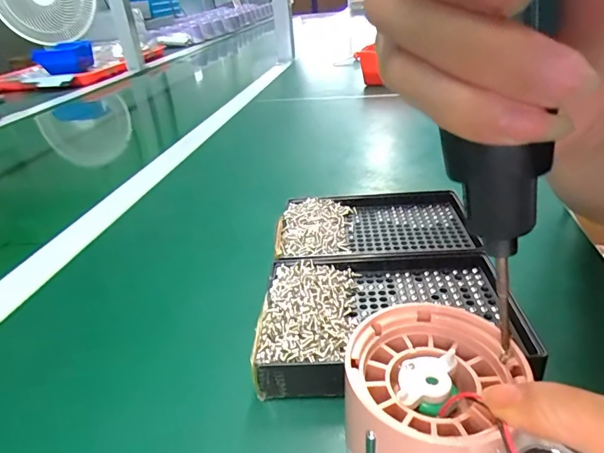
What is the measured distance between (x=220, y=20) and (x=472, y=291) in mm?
1839

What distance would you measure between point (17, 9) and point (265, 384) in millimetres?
1745

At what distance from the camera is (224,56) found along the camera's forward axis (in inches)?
68.64

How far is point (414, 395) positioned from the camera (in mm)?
150

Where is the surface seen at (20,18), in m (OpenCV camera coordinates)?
(-0.957, -0.705, 1.465)

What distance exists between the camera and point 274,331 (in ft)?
0.722

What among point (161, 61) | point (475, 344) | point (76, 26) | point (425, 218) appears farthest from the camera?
point (76, 26)

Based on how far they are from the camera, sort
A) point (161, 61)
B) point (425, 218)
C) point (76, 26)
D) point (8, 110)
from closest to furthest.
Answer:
point (425, 218) < point (8, 110) < point (161, 61) < point (76, 26)

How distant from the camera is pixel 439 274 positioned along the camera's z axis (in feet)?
0.863

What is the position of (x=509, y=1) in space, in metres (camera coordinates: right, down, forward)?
(0.045, -0.049, 0.093)

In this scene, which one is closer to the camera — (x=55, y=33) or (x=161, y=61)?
(x=161, y=61)

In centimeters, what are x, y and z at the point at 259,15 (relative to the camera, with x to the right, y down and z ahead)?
(-22.2, -110.4, 225.2)

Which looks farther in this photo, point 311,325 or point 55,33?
point 55,33

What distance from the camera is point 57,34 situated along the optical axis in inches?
63.23

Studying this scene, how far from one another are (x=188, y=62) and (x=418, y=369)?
5.084ft

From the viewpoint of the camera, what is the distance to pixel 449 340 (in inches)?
6.73

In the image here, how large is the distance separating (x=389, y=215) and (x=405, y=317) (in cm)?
16.7

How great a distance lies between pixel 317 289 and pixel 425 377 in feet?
0.322

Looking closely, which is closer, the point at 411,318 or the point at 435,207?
the point at 411,318

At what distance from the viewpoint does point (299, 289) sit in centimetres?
24.3

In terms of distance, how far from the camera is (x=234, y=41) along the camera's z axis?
6.107ft

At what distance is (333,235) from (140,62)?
43.59 inches

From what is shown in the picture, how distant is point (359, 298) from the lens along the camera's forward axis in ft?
0.820
